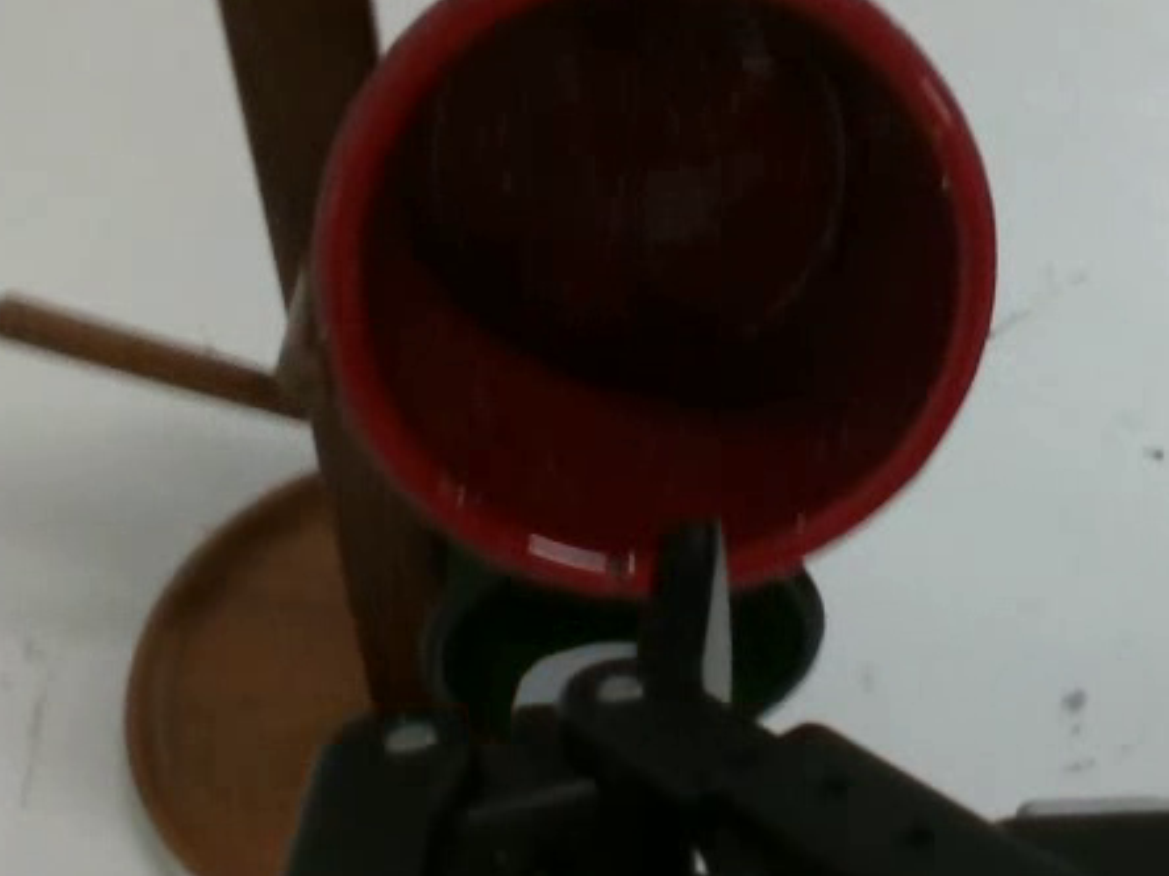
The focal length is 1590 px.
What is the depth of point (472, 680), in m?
0.35
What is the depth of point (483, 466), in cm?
25.0
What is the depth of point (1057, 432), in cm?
52.3
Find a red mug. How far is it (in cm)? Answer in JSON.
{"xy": [656, 227], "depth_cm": 31.4}
